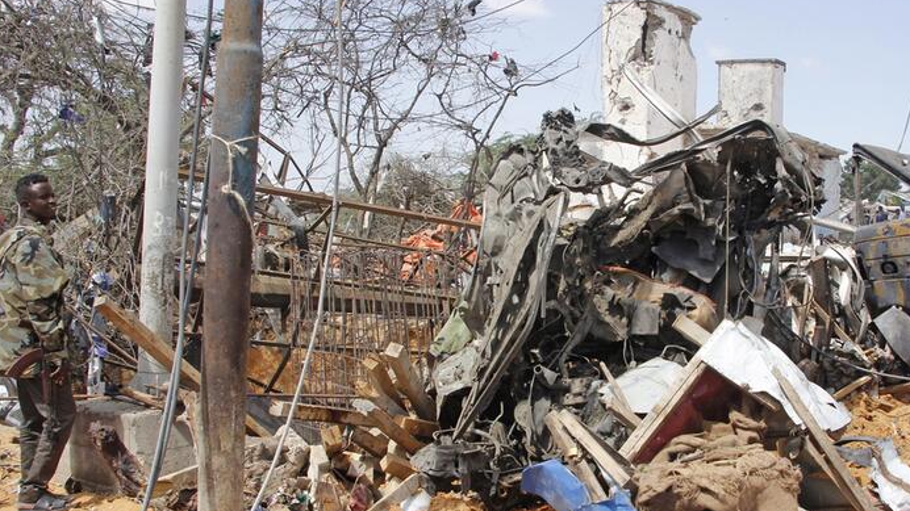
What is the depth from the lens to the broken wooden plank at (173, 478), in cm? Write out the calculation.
Edge pixels: (155, 485), (197, 475)
Actual size parallel to the image plane ≈ 25.1 cm
Size in pixels = √((197 - 155)² + (485 - 475)²) = 43 px
Focal length ≈ 870 px
Distance from the camera = focal length × actual size / size in pixels = 870 × 25.1 / 43 = 507.8 cm
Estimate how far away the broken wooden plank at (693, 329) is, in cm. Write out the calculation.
Edge pixels: (674, 319), (706, 342)
Actual size parallel to the image plane ≈ 28.7 cm
Size in pixels = √((706 - 674)² + (342 - 319)²) = 39 px
Distance from the camera = focal length × actual size / size in pixels = 870 × 28.7 / 39 = 640.2 cm
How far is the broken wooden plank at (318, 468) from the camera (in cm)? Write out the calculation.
Edge pixels: (318, 444), (314, 493)
Actual size parallel to the image plane ≈ 31.7 cm
Size in pixels = √((318 - 314)² + (493 - 444)²) = 49 px
Distance from the camera = focal length × actual size / size in pixels = 870 × 31.7 / 49 = 562.8 cm
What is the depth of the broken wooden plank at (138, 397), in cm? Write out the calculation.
Edge pixels: (119, 390), (162, 405)
Actual size parallel to the image plane ≈ 32.6 cm
Size in pixels = √((162 - 119)² + (405 - 390)²) = 46 px
Distance from the camera = focal length × actual size / size in pixels = 870 × 32.6 / 46 = 616.6 cm
